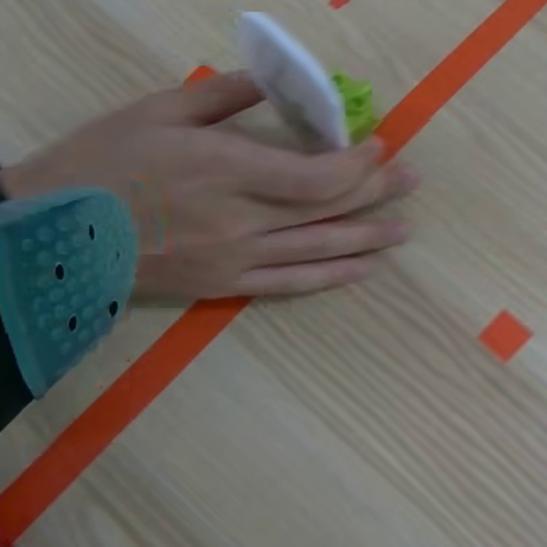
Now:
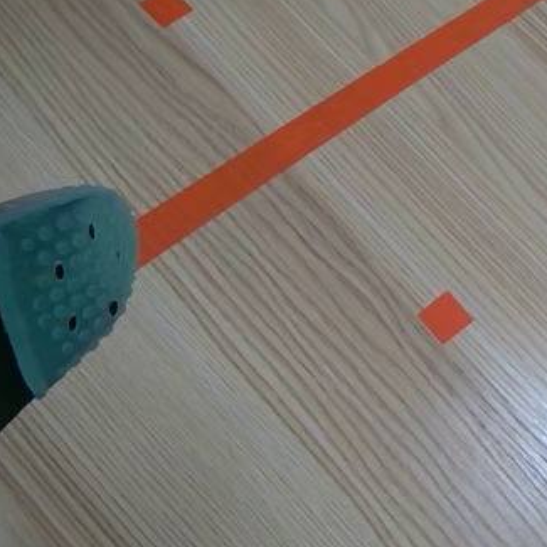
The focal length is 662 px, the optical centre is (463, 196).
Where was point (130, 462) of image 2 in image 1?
[237, 510]
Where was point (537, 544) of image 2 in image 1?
out of view
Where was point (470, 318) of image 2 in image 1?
[530, 333]
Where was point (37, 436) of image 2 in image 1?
[159, 497]
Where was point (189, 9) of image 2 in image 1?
hidden
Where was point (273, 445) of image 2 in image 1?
[359, 480]
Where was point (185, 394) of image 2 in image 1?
[275, 444]
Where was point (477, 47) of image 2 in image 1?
[502, 54]
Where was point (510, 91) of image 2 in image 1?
[543, 92]
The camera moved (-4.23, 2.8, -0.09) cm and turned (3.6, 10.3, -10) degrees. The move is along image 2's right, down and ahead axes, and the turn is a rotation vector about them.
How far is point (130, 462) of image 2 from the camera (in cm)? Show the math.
Same point in image 1: (237, 510)
Lens distortion: small
With the camera's turn undone = (237, 510) rotated by (-3.6, -10.3, 10) degrees = (20, 534)
Shift in x = 20 - 130 = -110 px
Pixels from centre = 20 - 463 = -443 px
Depth = (focal length × move right - pixels from centre × move ahead) / shift = (662 × (-4.23) - (-443) × (-0.09)) / (-110) = (-2800.26 - 39.87) / (-110) = -2840.13 / (-110) = 25.8 cm
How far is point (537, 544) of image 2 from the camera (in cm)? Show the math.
Same point in image 1: out of view, so can't triangulate
Depth ≈ 28.7 cm
